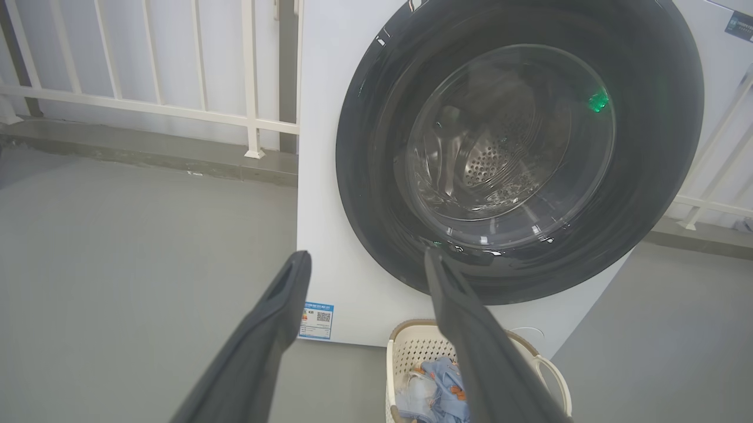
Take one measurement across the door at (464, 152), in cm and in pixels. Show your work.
Real span: about 45.5 cm
Opposite edges: (335, 152), (694, 152)
Span in pixels = 694 - 335 = 359 px
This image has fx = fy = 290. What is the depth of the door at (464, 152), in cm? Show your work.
Distance = focal length * real span / span in pixels = 290 * 45.5 / 359 = 36.8 cm
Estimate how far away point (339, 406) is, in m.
0.516
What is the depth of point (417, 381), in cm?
53.1
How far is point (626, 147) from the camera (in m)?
0.376
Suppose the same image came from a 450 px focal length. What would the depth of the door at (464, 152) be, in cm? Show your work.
Distance = focal length * real span / span in pixels = 450 * 45.5 / 359 = 57.0 cm
